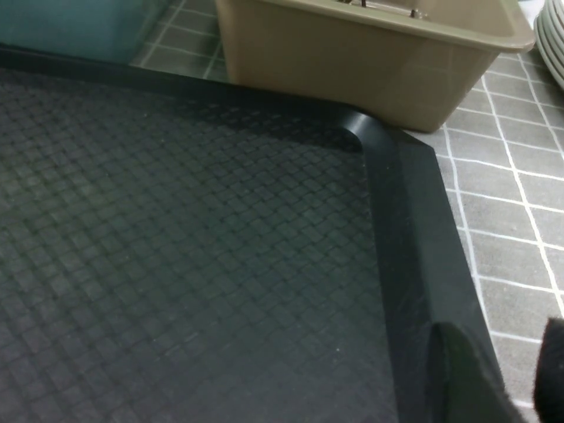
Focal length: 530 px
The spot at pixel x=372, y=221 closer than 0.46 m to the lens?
Yep.
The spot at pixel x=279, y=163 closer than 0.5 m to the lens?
Yep.
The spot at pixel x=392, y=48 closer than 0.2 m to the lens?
Nope.
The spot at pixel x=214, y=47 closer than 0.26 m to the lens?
Nope.
